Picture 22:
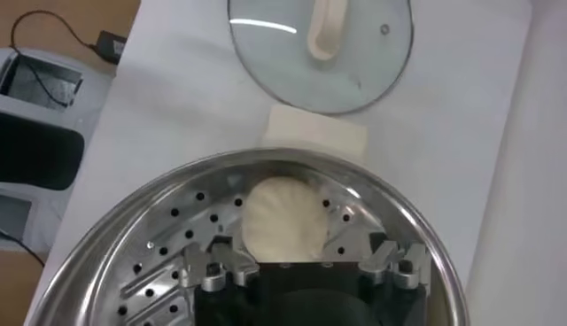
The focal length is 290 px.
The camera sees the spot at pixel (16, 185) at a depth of 790 millimeters.
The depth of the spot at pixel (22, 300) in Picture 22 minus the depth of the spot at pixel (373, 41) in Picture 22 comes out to 511 millimeters.
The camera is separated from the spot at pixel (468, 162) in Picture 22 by 466 millimeters.
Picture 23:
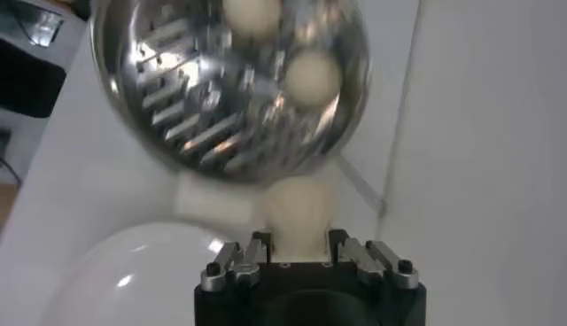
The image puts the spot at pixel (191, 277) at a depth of 466 millimeters.
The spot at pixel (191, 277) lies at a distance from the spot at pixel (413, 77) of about 582 millimeters.
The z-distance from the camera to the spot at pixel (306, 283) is 148 millimeters.
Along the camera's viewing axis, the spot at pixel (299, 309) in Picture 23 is 128 millimeters out.
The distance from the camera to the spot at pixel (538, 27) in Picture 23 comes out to 733 millimeters.
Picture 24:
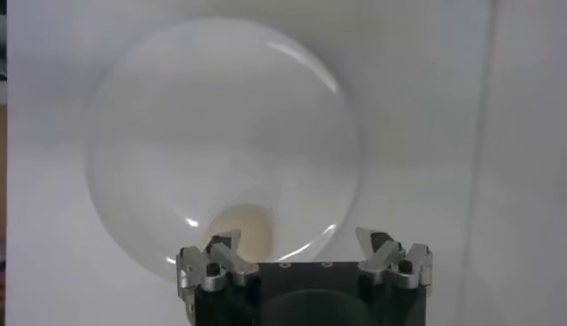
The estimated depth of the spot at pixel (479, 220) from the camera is 418 millimeters.
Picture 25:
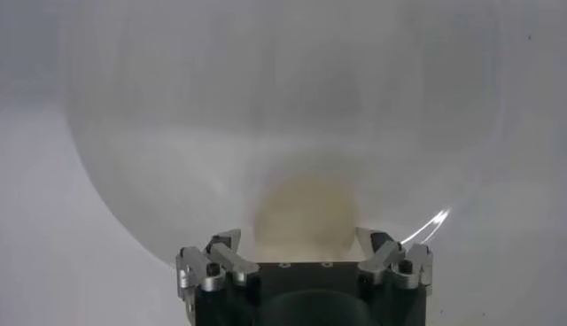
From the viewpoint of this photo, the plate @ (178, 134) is 224 millimeters away.
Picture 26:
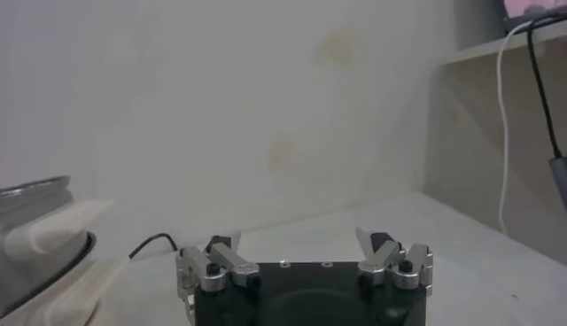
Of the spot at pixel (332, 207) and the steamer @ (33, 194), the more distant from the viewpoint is the spot at pixel (332, 207).
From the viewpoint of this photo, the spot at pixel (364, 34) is 545 millimeters away.
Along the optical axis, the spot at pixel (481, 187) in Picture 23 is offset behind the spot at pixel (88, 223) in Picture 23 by 205 millimeters.
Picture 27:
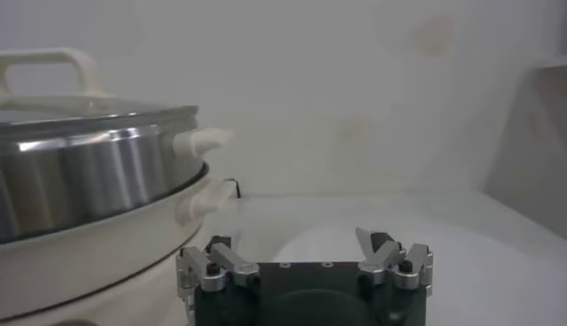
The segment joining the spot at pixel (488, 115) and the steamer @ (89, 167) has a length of 685 millimeters.
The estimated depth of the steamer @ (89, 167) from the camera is 212 millimeters.
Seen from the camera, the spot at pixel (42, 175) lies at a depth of 196 millimeters.
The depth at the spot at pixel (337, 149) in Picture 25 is 234 millimeters.
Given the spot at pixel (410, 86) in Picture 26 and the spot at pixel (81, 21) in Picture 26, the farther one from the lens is the spot at pixel (410, 86) in Picture 26.
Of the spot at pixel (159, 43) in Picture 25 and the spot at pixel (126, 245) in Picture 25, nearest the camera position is the spot at pixel (159, 43) in Picture 25.
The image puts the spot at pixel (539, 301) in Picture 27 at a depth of 301 millimeters.
